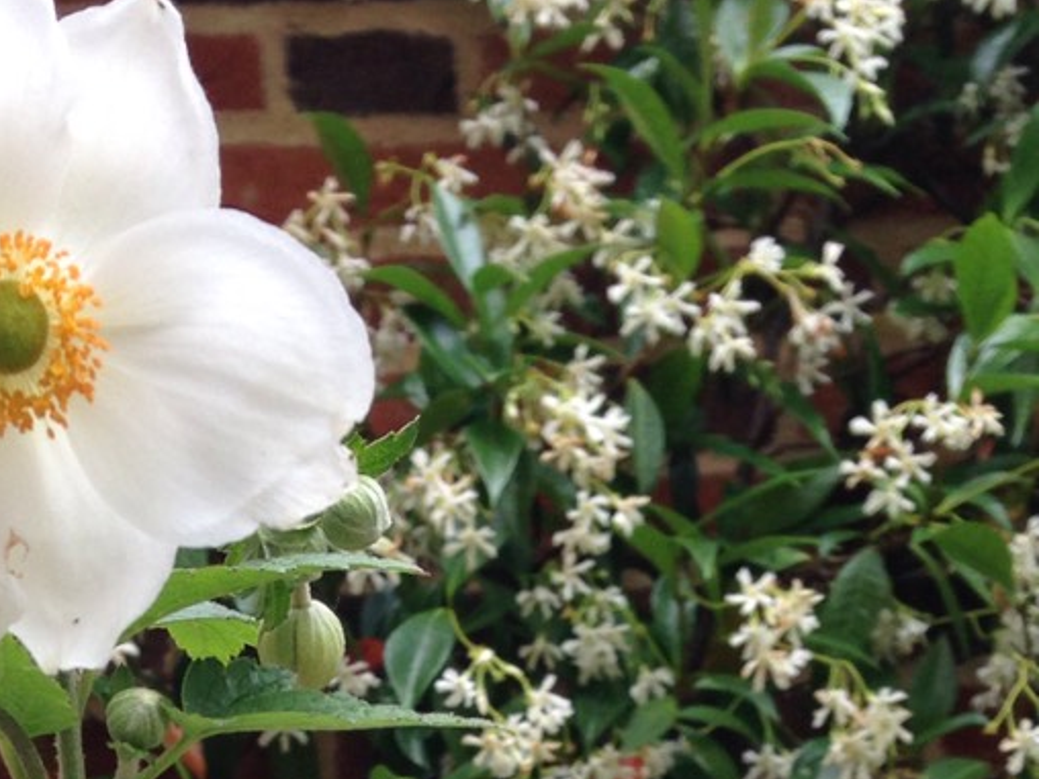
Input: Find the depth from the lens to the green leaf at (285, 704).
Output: approx. 12.3 in
